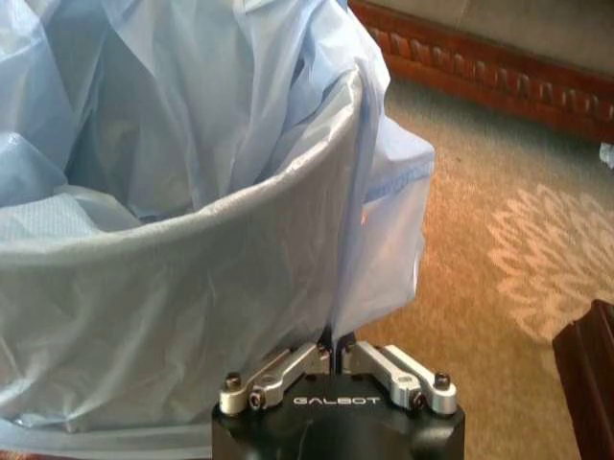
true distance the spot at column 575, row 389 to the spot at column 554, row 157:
47.8 cm.
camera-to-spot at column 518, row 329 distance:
41.9 cm.
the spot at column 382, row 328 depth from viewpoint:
39.5 cm.
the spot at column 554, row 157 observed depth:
68.6 cm.
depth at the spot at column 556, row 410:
36.2 cm.
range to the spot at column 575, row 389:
36.2 cm.
